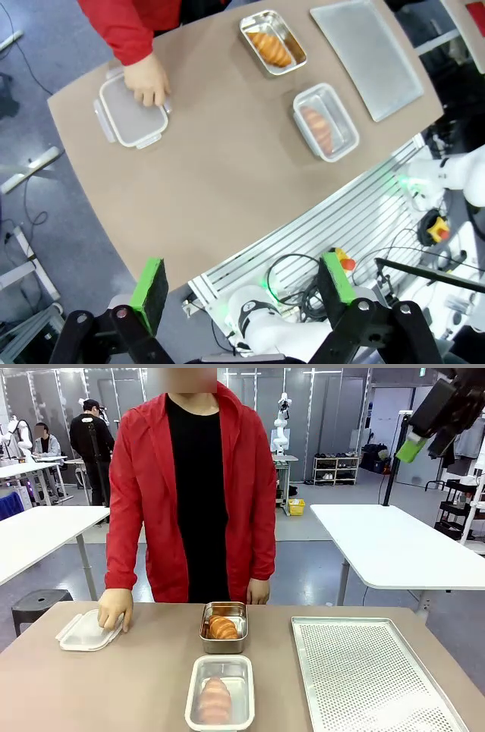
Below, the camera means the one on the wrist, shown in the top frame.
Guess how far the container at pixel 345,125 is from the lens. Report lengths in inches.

27.3 inches

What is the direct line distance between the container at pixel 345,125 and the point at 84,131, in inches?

26.8 inches

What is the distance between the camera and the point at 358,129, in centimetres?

75.0 centimetres

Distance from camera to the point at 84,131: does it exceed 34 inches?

no

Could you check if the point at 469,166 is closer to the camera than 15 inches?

no

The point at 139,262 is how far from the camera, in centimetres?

62.5 centimetres

